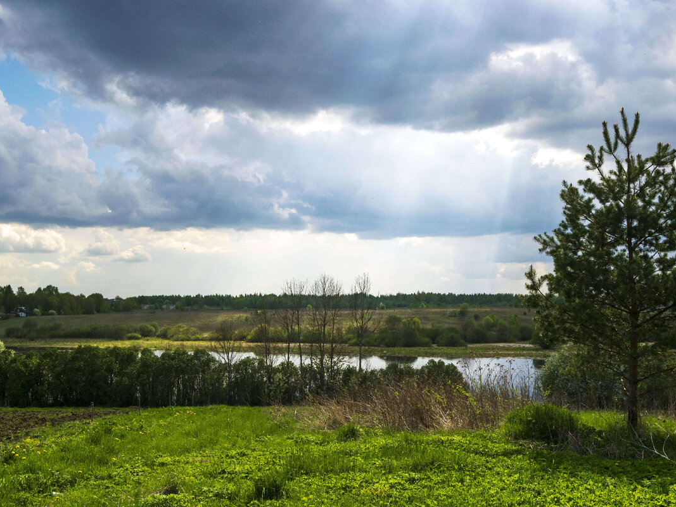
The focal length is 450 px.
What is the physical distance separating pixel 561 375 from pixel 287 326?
26.6 m

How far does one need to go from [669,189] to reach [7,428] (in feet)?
73.1

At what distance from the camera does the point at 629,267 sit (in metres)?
8.59

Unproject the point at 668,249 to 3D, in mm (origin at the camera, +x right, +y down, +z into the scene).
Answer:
(6551, -77, 8942)

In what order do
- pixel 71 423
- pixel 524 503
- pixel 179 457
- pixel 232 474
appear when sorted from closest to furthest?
1. pixel 524 503
2. pixel 232 474
3. pixel 179 457
4. pixel 71 423

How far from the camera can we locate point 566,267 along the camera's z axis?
930cm

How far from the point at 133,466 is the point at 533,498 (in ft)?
22.0

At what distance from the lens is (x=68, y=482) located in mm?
7407

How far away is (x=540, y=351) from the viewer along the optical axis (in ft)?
210

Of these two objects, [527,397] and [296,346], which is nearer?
[527,397]

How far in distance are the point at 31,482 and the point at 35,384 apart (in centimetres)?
2747

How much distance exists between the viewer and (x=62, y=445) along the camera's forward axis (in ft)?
31.4

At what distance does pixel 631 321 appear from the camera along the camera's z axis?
29.8 feet

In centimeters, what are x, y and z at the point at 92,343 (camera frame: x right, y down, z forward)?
(-4159, 1524, 7658)

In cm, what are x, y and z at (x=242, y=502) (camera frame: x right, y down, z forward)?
(-126, 331, 600)

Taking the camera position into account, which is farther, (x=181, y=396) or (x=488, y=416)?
(x=181, y=396)

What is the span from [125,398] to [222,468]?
1022 inches

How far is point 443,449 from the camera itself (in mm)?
7658

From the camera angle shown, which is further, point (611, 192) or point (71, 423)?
point (71, 423)

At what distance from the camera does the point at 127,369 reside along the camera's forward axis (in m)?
30.2

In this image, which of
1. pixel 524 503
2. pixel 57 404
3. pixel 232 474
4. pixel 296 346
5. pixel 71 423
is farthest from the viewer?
pixel 296 346

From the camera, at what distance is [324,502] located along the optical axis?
5.78m

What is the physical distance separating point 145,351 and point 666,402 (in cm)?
2978
